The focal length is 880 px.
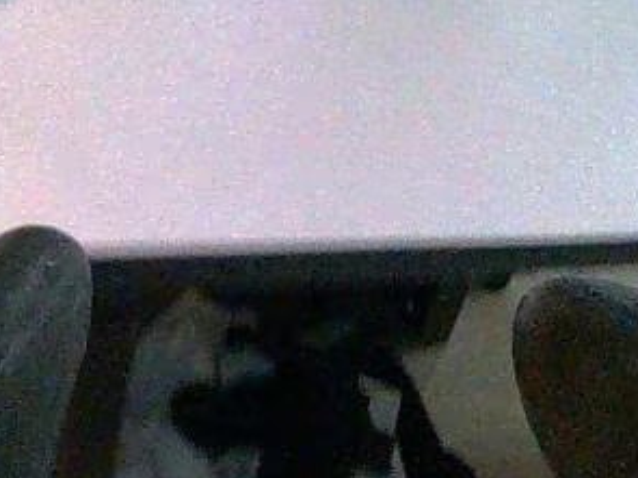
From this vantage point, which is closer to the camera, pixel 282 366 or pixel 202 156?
pixel 202 156

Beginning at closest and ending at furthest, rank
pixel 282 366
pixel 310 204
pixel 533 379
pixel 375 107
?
pixel 533 379 < pixel 310 204 < pixel 375 107 < pixel 282 366

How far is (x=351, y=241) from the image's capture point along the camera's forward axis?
0.270 meters

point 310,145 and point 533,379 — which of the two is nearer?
point 533,379

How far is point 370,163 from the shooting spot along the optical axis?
313mm

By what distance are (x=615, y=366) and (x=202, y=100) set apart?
25.3 cm

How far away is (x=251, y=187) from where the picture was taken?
0.281 meters

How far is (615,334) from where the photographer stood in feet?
0.291

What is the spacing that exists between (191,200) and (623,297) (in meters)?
0.190

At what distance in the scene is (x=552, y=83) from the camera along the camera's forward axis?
41.3 centimetres

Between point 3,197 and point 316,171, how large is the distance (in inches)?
4.10

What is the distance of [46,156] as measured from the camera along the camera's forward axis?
10.61 inches

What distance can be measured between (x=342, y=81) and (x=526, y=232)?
109 millimetres

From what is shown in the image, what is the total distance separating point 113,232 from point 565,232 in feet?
0.497

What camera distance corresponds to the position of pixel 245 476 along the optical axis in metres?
0.754

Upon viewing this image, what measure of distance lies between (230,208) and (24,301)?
188 mm

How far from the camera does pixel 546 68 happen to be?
0.428 m

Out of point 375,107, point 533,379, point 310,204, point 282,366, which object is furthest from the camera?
point 282,366

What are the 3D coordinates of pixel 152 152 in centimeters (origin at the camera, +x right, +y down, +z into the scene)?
(-5.5, -2.8, 28.5)

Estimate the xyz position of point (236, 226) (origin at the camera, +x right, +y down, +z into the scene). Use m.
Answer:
(-0.025, -0.004, 0.263)

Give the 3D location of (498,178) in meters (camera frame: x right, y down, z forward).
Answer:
(0.064, -0.022, 0.325)

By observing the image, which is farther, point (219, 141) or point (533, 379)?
point (219, 141)

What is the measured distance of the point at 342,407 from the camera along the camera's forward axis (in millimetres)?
862
